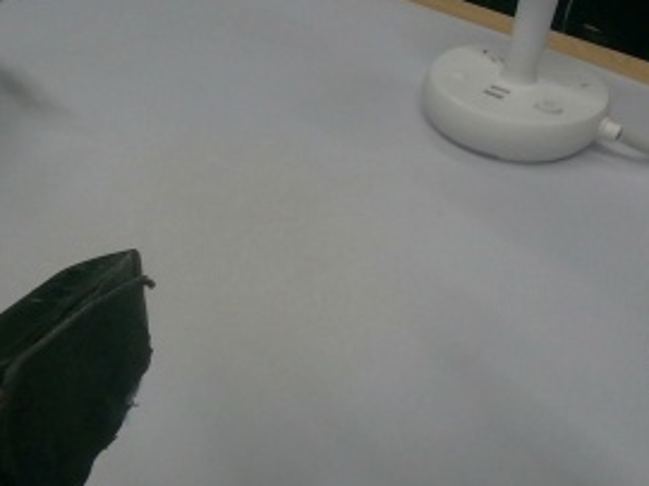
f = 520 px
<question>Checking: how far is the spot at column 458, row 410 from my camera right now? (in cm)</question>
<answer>19.5</answer>
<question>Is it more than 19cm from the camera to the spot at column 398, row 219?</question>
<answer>Yes</answer>
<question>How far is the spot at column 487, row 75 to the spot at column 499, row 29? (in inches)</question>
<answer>6.9</answer>
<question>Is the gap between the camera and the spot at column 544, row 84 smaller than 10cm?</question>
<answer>No</answer>
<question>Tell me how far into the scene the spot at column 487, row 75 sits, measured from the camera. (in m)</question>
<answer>0.335</answer>
